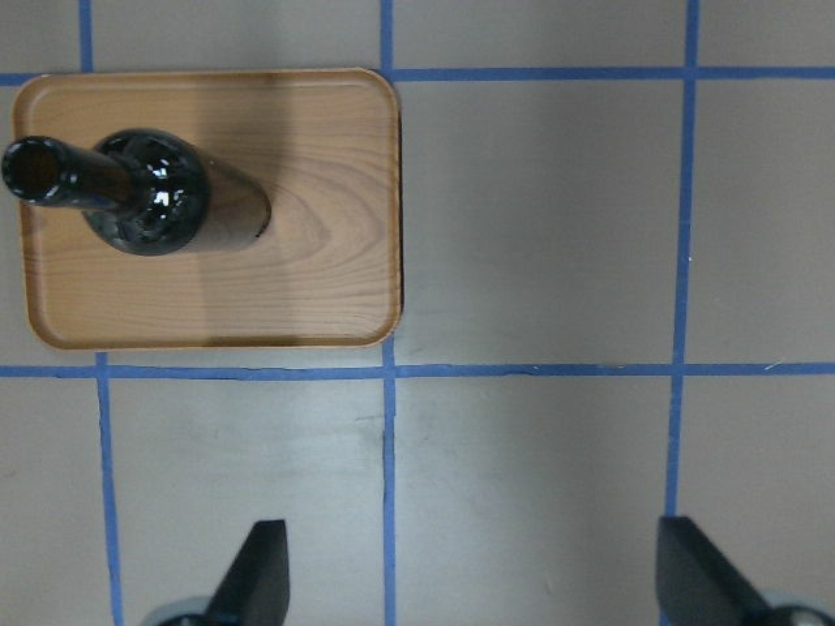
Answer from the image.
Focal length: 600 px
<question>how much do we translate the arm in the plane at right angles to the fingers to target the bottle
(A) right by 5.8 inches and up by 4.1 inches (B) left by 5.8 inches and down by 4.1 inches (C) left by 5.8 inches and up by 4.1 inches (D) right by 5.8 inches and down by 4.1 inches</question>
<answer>C</answer>
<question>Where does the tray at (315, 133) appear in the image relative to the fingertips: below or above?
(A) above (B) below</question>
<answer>A</answer>
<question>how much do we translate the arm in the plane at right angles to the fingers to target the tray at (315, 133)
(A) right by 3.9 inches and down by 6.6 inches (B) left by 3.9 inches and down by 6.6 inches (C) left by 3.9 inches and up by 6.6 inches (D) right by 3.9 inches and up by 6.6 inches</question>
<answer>C</answer>
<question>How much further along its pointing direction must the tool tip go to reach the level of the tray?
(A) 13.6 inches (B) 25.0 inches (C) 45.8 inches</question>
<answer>A</answer>
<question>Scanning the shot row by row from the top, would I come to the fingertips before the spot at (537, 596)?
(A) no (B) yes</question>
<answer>B</answer>
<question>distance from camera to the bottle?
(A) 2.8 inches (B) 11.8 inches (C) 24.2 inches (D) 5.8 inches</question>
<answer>B</answer>
